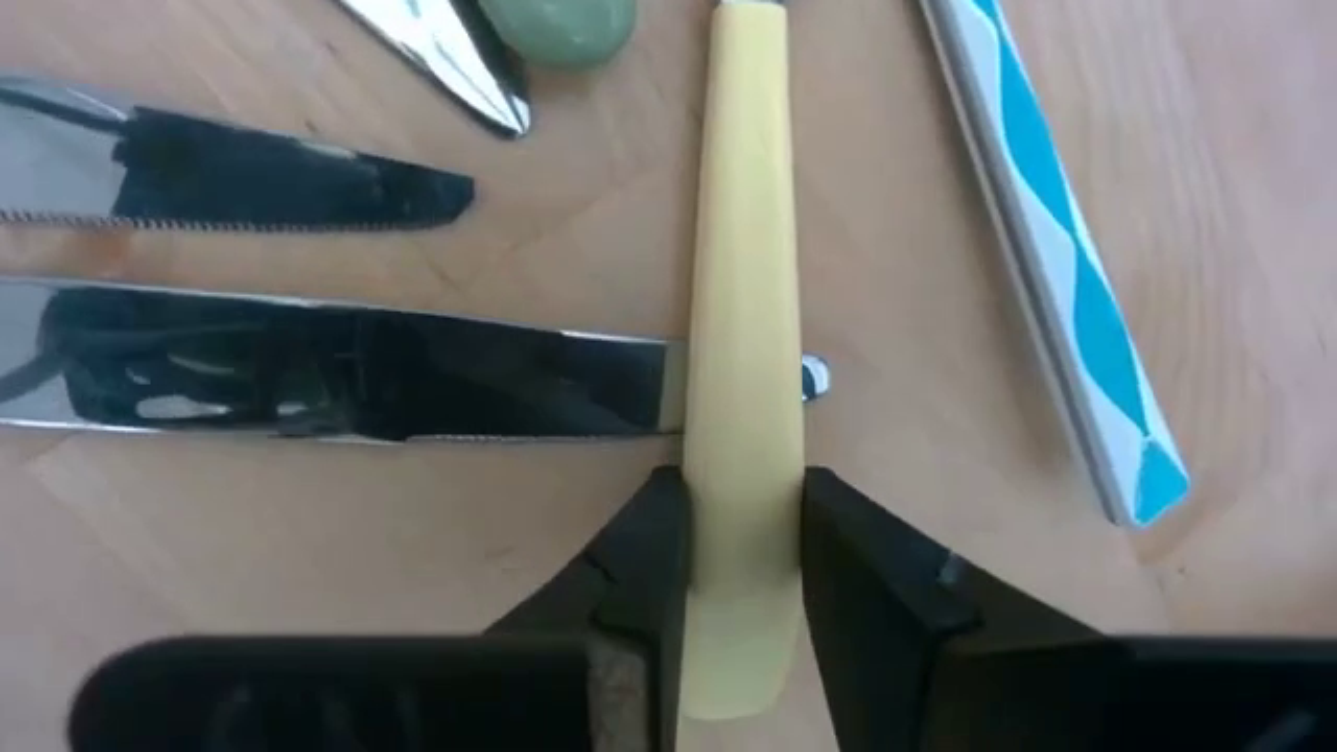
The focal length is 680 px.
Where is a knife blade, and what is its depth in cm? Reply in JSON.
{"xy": [358, 387], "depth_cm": 9.0}
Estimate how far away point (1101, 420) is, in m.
0.122
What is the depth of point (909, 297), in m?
0.113
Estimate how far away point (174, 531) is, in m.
0.089
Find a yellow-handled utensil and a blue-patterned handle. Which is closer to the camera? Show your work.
Yellow-handled utensil: at (748, 249), depth ≈ 9.2 cm
Blue-patterned handle: at (1058, 249), depth ≈ 11.2 cm
Depths: 9.2 < 11.2
Answer: yellow-handled utensil
